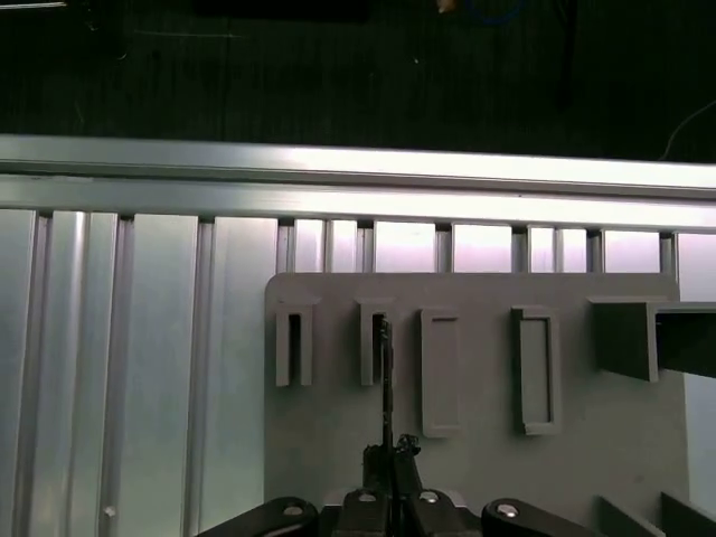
depth at the grey holder at (x=627, y=449): 21.7cm
depth reading for the spot at (x=20, y=185): 21.5cm
relative depth the spot at (x=621, y=104) wrt the spot at (x=168, y=311): 86.6cm
depth reading for the spot at (x=139, y=329): 21.3cm
